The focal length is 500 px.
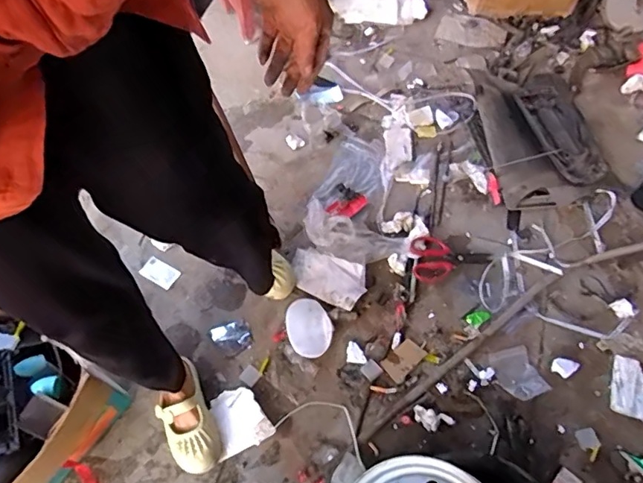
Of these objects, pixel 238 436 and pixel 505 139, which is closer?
pixel 238 436

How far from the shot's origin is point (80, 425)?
2.803 feet

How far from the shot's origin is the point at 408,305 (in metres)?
1.18

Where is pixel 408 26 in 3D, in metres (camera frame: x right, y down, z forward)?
(0.274, -0.673, 1.623)

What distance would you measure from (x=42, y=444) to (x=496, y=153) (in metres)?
1.19

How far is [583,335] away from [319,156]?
794mm

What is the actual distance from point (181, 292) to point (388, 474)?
0.62m

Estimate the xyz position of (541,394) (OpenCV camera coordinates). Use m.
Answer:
(0.473, 0.330, 1.073)

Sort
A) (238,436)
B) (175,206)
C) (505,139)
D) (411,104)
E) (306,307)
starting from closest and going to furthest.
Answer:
1. (175,206)
2. (238,436)
3. (306,307)
4. (505,139)
5. (411,104)

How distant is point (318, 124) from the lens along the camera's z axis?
1.43 metres

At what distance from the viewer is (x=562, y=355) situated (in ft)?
3.67

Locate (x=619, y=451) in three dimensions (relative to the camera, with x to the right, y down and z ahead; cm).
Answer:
(61.0, 42.9, 101.6)

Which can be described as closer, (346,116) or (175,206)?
(175,206)

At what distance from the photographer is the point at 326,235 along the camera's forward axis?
1195 mm

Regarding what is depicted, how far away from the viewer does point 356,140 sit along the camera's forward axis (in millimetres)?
1410

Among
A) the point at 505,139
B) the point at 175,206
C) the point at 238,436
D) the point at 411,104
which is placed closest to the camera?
the point at 175,206

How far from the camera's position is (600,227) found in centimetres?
127.4

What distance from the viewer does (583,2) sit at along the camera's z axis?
1552 millimetres

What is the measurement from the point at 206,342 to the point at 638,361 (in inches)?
37.64

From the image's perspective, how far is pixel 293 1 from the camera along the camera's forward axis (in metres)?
0.49

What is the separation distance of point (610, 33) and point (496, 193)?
0.70 metres

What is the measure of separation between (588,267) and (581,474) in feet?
1.56

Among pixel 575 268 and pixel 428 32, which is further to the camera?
pixel 428 32
